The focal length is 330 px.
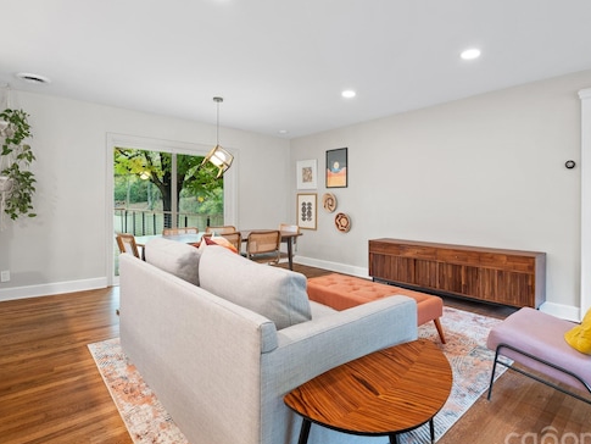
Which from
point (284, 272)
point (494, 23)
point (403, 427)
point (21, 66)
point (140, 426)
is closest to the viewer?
point (403, 427)

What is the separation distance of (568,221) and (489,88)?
66.9 inches

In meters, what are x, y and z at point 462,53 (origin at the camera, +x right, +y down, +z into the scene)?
(1.49, -1.50, 2.79)

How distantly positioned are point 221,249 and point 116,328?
74.9 inches

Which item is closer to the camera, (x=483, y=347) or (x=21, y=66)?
(x=483, y=347)

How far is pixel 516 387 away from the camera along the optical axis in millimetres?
2057

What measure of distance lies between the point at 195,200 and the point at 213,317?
4.71 m

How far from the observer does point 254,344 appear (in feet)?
3.71

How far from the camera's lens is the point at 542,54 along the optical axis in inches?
107

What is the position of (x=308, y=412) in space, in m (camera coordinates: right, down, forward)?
(0.05, 0.56, 1.00)

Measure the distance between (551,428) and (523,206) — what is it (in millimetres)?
2526

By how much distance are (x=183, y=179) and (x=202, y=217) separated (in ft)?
2.32

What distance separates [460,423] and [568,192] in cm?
274

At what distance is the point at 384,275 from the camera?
452cm

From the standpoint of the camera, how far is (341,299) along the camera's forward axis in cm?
280

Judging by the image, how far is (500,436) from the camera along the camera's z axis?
1.65 metres

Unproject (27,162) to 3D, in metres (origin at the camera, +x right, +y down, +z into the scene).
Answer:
(-3.15, -0.71, 4.33)

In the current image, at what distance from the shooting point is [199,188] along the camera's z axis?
230 inches

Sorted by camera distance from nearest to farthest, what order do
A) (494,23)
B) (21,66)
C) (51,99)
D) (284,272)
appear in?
(284,272), (494,23), (21,66), (51,99)

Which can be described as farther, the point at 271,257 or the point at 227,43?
the point at 271,257

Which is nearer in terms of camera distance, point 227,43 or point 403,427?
point 403,427

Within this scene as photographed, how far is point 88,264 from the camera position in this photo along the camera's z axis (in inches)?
187

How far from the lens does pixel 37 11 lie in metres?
2.51
